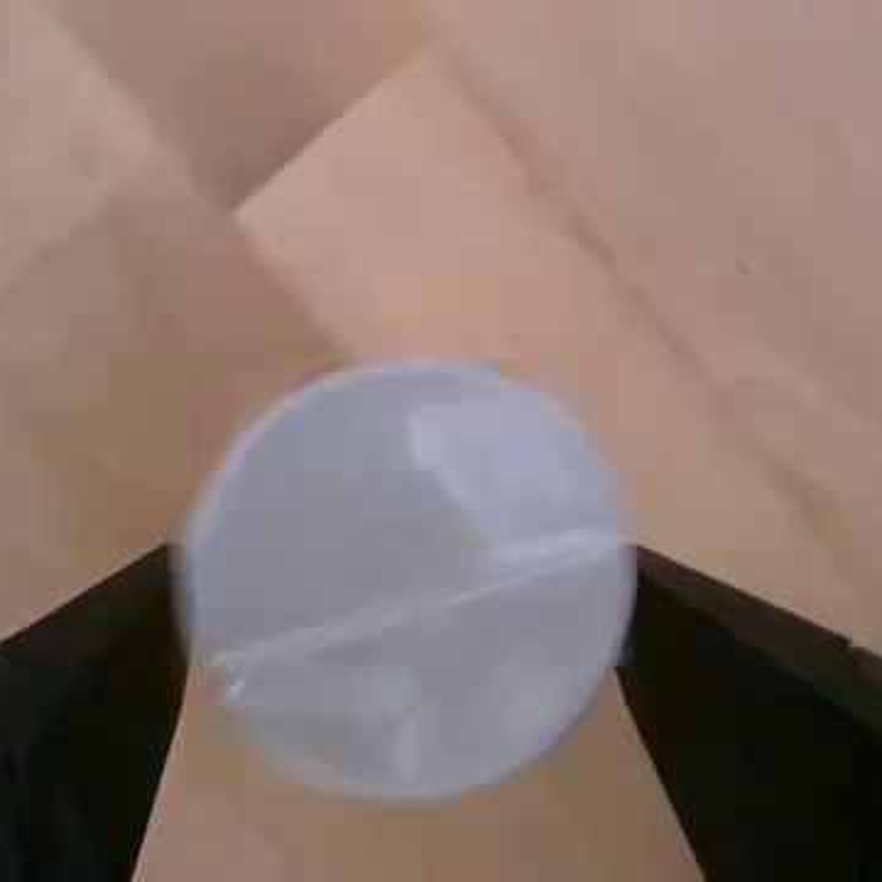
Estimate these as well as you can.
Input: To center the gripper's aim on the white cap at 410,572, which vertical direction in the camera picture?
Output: Up.
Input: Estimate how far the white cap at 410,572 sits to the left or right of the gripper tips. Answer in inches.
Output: 0.1 inches left.
